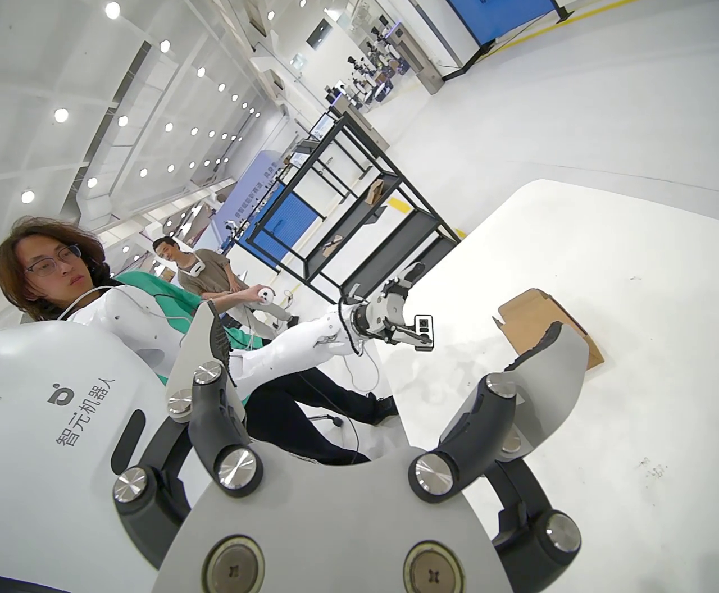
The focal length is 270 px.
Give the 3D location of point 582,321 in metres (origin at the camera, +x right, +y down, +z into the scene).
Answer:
(0.374, 0.049, 0.411)

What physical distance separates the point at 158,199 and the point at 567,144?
6.175 meters

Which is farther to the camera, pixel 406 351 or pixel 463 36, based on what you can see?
pixel 463 36

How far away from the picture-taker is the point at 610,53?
156.0 centimetres

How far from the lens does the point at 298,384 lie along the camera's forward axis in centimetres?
110.2

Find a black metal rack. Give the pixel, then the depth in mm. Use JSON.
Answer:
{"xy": [349, 214], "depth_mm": 1605}

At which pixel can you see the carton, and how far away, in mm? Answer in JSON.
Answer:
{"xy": [527, 315], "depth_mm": 454}

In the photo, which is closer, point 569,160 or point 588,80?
point 569,160

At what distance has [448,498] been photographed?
0.055m

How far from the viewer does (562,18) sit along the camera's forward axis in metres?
2.221

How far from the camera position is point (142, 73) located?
11.377 feet

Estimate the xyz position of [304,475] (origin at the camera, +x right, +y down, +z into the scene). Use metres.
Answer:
(-0.010, 0.042, 0.061)

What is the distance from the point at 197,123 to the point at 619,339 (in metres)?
6.321

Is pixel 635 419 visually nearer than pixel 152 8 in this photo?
Yes

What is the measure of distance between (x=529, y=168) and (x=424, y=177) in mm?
1140

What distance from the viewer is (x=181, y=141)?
4.783 m

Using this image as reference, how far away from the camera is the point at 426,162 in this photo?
278.1cm

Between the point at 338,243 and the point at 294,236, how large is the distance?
8.469 ft

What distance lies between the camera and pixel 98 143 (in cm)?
365.0
